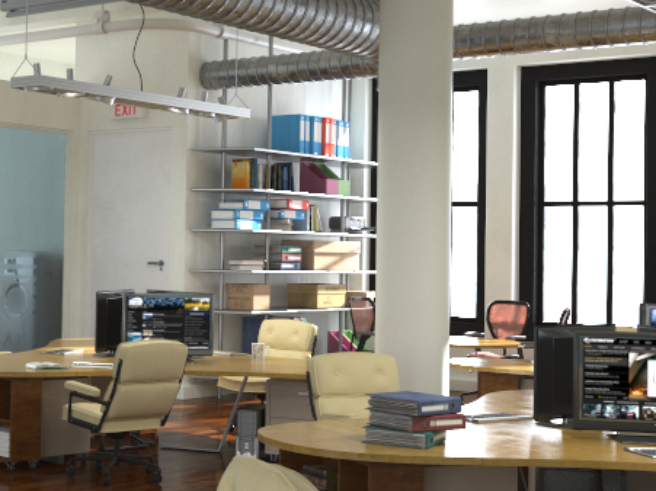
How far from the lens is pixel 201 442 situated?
445 inches

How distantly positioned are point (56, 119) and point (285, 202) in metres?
2.79

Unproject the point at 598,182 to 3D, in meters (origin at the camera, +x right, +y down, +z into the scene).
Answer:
(4.14, -1.03, 22.71)

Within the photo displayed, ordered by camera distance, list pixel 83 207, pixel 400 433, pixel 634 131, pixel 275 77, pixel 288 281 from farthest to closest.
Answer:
pixel 634 131 → pixel 288 281 → pixel 83 207 → pixel 275 77 → pixel 400 433

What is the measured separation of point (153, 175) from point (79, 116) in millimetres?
1280

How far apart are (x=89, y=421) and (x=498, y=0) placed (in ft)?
26.0

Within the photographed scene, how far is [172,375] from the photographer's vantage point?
9.20m

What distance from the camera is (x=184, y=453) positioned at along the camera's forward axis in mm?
10594

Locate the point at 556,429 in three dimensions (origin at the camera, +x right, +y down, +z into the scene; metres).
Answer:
(1.17, 0.98, 7.59)

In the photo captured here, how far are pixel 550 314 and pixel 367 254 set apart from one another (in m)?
6.00

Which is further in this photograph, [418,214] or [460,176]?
[460,176]

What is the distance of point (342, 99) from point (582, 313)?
7758 millimetres

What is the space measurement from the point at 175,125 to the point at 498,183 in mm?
4267

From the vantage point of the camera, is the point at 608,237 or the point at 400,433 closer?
the point at 400,433

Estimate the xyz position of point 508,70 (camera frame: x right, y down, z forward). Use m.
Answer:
(2.07, -2.11, 16.66)

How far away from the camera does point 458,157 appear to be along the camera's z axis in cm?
2294

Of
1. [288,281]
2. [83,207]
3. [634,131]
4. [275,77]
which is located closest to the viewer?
[275,77]

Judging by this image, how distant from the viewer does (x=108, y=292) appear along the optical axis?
35.4ft

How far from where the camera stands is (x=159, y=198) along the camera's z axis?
14.6m

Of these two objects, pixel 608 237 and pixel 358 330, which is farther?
pixel 608 237

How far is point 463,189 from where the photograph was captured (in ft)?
75.2

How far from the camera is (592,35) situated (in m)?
11.9

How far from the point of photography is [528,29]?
1217cm
